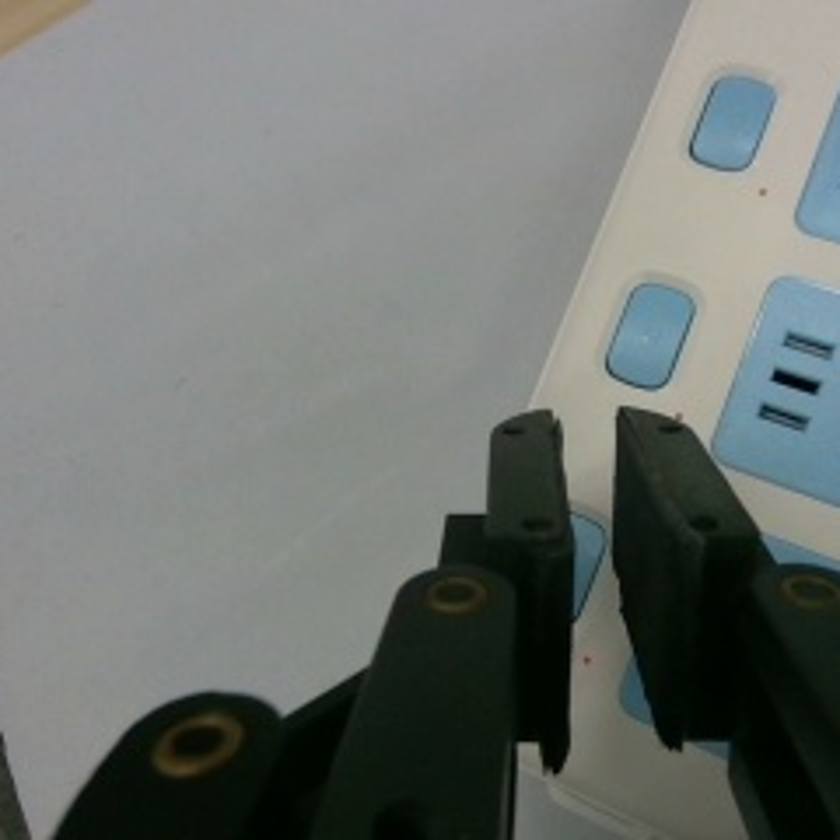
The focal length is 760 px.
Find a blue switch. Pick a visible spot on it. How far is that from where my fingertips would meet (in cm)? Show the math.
Where the fingertips would meet: pixel (590, 471), depth ~ 11.4 cm
Blue switch: pixel (743, 96), depth ~ 13.5 cm
Forward = object depth - fingertip depth = 13.5 - 11.4 = 2.1 cm
Right of the fingertips ~ 2.9 cm
Down from the fingertips ~ -6.5 cm
Straight-line distance = sqrt(forward**2 + right**2 + down**2) = sqrt(2.1**2 + 2.9**2 + (-6.5)**2) = 7.4 cm
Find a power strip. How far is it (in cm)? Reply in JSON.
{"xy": [799, 306], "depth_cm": 12.6}
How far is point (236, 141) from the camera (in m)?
0.194
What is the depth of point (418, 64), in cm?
18.7
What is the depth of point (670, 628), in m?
0.077
